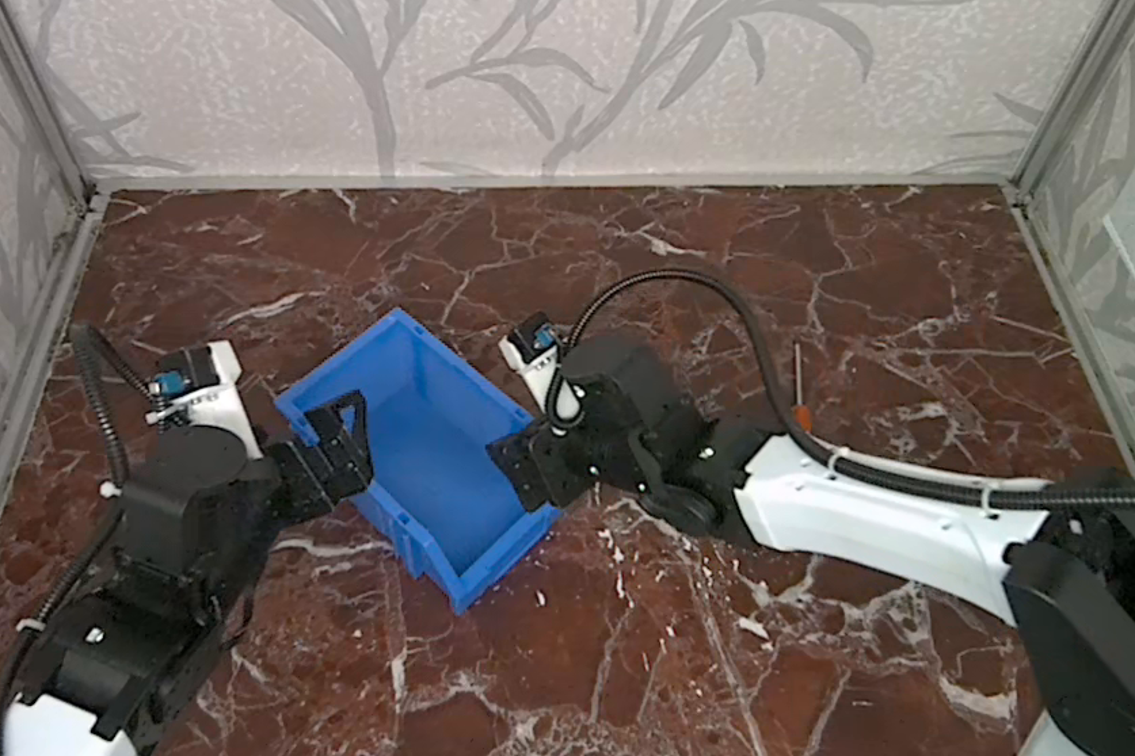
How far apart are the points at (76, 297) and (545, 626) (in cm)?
64.0
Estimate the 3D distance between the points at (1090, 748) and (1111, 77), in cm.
85.8
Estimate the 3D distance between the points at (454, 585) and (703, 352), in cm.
39.2
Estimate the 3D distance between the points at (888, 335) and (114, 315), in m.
0.86
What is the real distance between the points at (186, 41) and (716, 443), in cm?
77.3
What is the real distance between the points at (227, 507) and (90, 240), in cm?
74.7
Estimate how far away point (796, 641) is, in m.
0.88
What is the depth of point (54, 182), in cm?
123.1
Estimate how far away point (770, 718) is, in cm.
84.0
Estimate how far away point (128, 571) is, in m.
0.57
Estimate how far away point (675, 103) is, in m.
1.19
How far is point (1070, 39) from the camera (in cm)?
112.4
